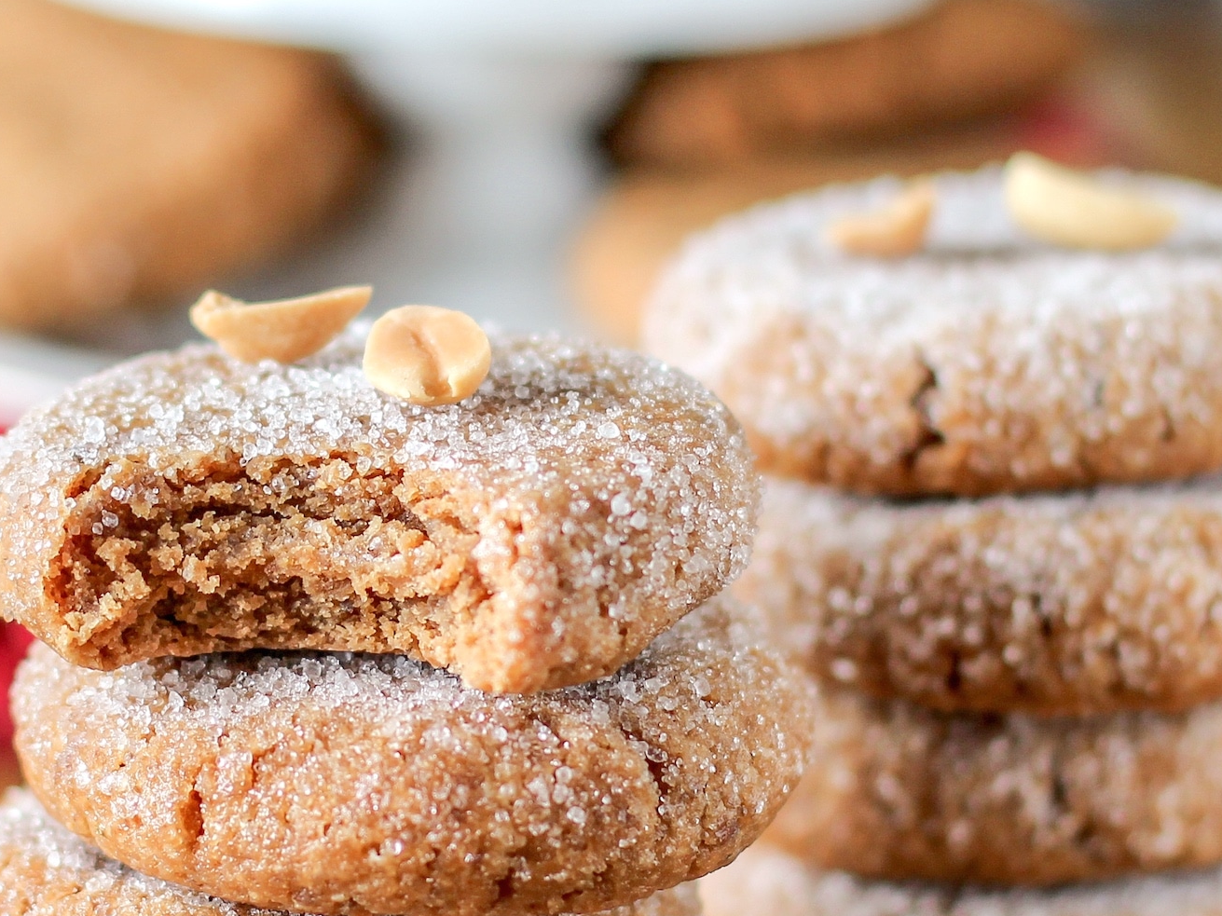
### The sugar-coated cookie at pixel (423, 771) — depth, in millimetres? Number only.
311

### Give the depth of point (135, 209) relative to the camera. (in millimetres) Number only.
467

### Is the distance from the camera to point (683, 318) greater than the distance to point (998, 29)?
no

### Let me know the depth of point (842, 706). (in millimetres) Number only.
355

